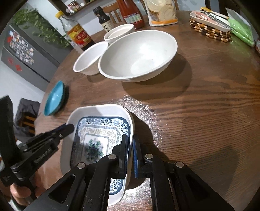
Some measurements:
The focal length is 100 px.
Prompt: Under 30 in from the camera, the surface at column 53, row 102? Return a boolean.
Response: true

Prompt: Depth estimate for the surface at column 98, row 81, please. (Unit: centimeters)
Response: around 24 cm

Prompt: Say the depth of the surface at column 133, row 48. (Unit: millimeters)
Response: around 189 mm

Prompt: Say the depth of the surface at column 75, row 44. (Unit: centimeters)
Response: around 106 cm

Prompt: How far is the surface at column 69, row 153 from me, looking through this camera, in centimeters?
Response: around 17 cm

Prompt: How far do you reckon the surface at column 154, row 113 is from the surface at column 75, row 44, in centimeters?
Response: around 156 cm

